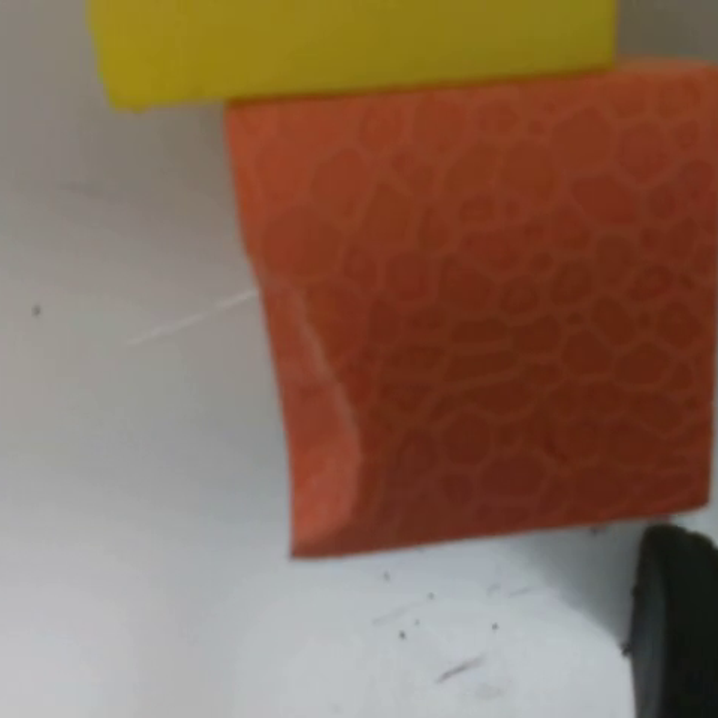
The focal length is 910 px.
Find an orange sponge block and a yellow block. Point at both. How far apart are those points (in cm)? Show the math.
Orange sponge block: at (492, 299), depth: about 7.6 cm
Yellow block: at (358, 45), depth: about 6.8 cm
Difference across the image: about 2.1 cm
Depth difference = 7.6 - 6.8 = 0.8 cm
Total distance = sqrt(difference across the image^2 + depth difference^2) = sqrt(2.1^2 + 0.8^2) = 2.2 cm
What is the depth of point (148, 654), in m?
0.109
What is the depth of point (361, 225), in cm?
7.3
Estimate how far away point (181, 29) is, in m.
0.066
